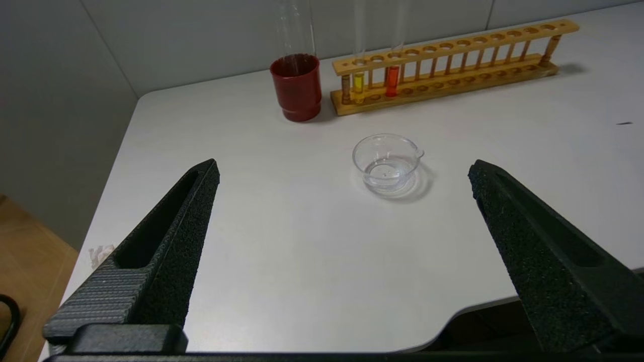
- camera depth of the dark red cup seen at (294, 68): 21.6 in
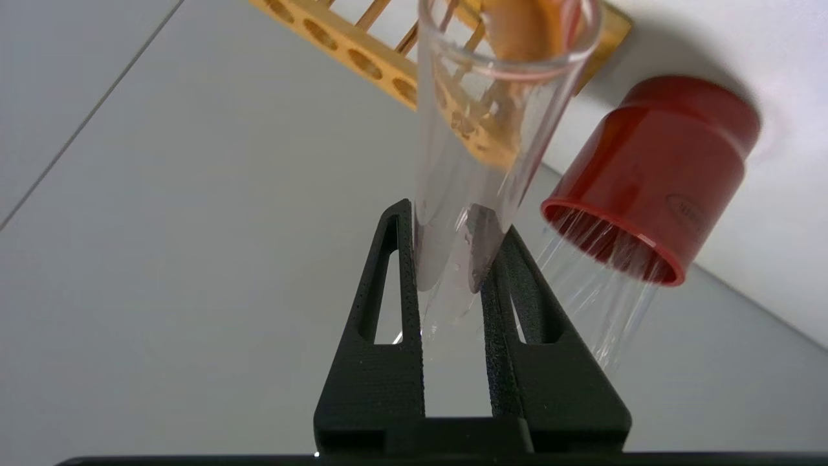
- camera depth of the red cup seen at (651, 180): 7.8 in
